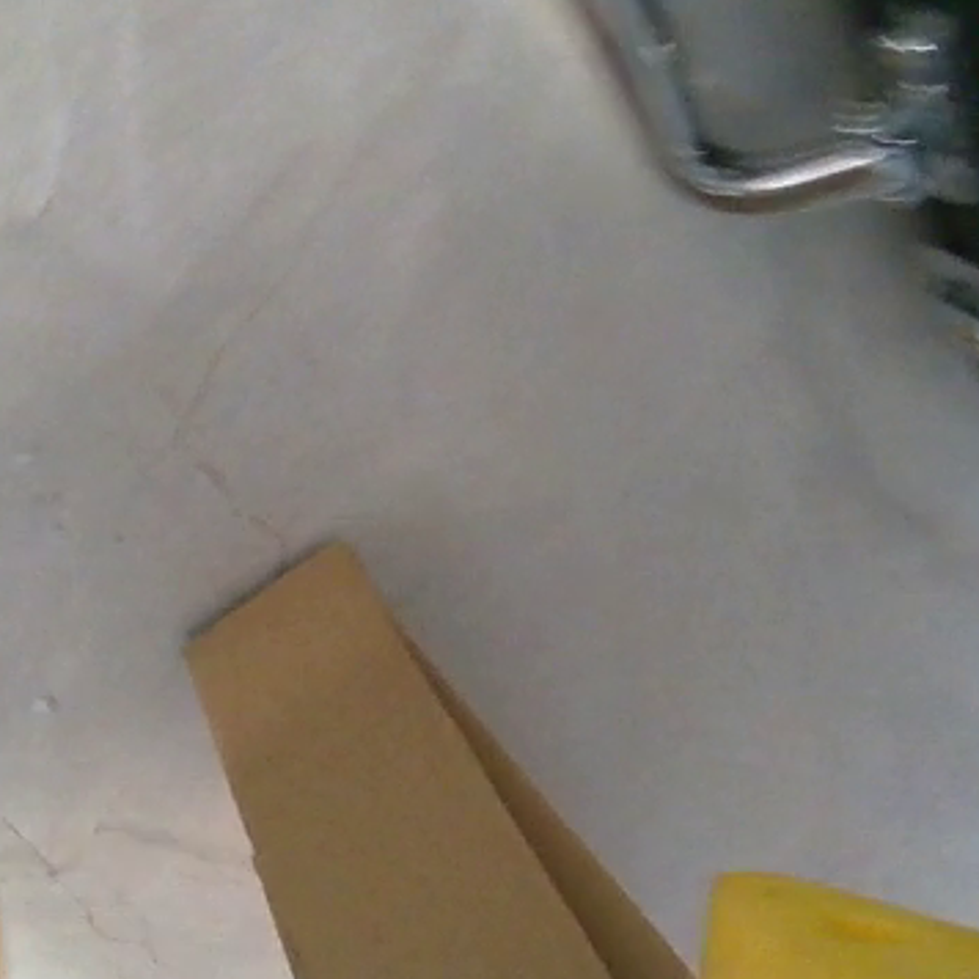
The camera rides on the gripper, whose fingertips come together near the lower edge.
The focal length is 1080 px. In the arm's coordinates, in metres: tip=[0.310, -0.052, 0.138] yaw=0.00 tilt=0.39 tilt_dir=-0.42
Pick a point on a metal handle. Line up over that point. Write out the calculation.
Metal handle: pixel (746, 182)
Where the gripper would land: (94, 352)
Error right in the picture ≈ 0.114 m
Error up in the picture ≈ 0.022 m
Picture right, in the arm's axes = (cos(yaw), sin(yaw)) = (cos(0.00), sin(0.00)) = (1.000, 0.000)
Picture up, in the arm's axes = (-sin(yaw), cos(yaw)) = (0.000, 1.000)
Move = error right × picture right + error up × picture up = 0.114 × (1.000, 0.000) + 0.022 × (0.000, 1.000) = (0.114, 0.022) m
Goal = tip + move = (0.310, -0.052) + (0.114, 0.022) = (0.424, -0.030) m
Length of the move = √(0.114² + 0.022²) = 0.116 m
Lined up before the move (within 0.02 m)? 0.116 ≥ 0.02, so no
